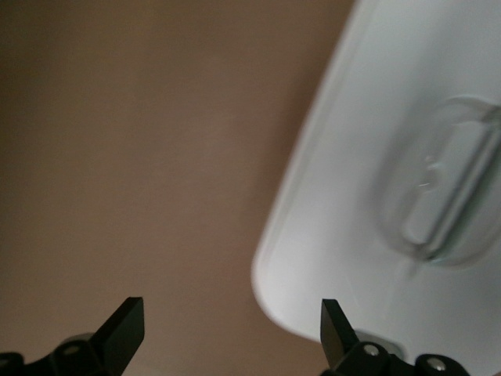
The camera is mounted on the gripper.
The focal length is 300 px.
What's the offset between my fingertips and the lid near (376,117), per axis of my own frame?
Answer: Right: 9.7 cm, up: 10.9 cm and forward: 5.8 cm.
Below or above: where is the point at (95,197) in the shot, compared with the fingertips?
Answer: Above.
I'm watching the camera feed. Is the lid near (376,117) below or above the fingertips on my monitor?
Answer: Above.
